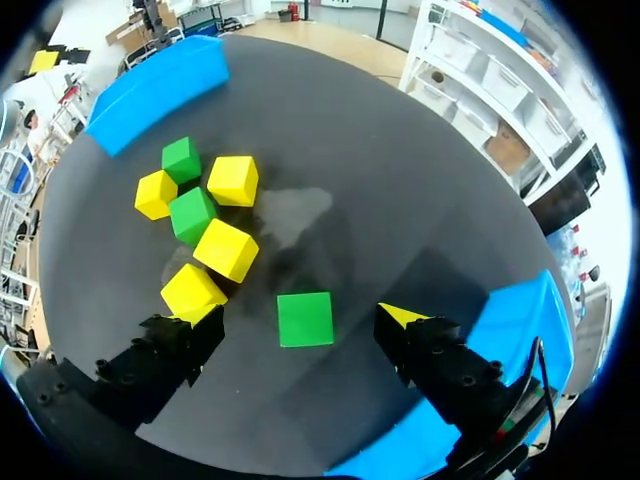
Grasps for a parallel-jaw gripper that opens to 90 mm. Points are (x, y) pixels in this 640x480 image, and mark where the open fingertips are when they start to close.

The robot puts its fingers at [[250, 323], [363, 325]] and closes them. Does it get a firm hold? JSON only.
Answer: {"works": true}

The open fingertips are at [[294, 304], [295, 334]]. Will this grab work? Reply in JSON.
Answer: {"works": false, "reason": "too_narrow"}

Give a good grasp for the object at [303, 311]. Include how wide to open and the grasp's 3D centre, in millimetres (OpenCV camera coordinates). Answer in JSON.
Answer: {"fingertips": [[267, 319], [345, 316]], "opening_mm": 50, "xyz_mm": [0, 54, 126]}

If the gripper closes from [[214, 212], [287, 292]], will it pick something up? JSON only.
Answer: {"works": false, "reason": "finger_hits_object"}

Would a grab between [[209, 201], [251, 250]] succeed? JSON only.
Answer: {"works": false, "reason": "too_narrow"}

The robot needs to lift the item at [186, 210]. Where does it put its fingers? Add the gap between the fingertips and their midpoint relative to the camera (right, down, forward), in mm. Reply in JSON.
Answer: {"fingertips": [[178, 253], [268, 240]], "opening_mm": 75, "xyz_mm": [-64, 10, 144]}

